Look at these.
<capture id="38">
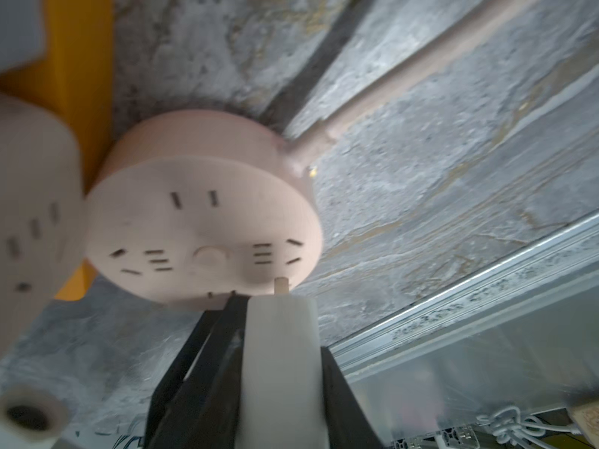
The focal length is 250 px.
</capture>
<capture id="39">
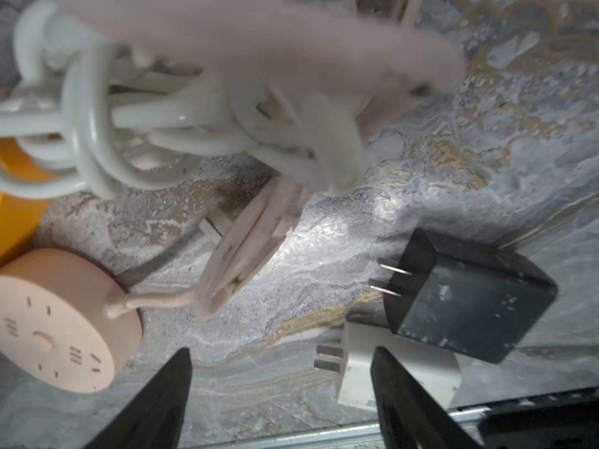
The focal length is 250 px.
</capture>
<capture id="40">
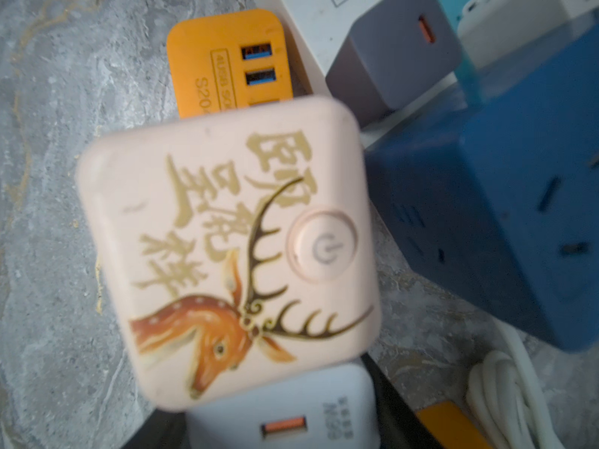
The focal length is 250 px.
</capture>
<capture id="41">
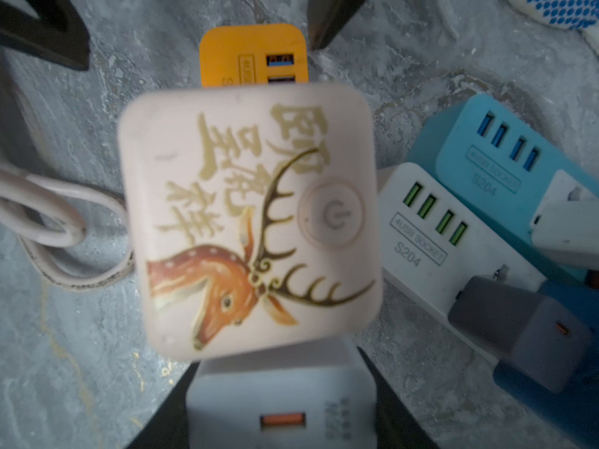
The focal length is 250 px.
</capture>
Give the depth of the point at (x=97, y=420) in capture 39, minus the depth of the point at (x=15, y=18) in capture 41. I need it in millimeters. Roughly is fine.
180 mm
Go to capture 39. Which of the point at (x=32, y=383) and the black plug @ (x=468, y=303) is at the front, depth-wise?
the black plug @ (x=468, y=303)
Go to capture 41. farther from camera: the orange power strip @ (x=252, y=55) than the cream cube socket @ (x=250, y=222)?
yes
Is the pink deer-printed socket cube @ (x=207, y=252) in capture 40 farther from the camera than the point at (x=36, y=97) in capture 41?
no
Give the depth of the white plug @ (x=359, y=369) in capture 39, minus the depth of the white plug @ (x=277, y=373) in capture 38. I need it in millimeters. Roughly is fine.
70 mm
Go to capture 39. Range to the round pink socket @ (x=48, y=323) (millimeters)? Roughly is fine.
153 mm
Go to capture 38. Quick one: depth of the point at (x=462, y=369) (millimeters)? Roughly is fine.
320 mm
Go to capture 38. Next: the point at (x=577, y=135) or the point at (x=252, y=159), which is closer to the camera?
the point at (x=252, y=159)
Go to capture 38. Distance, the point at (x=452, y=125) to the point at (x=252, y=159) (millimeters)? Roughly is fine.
94 mm
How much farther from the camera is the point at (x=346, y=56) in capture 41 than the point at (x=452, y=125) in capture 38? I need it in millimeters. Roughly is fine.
31 mm
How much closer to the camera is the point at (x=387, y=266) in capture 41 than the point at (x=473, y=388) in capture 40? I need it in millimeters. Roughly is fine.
33 mm
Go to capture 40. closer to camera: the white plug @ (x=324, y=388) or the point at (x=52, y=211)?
the white plug @ (x=324, y=388)
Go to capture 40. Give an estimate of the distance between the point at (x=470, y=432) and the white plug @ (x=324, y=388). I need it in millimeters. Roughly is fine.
151 mm
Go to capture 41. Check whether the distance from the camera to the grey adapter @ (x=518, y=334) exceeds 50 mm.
yes
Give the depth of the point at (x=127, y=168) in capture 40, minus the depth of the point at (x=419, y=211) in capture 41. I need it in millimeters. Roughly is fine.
-85 mm
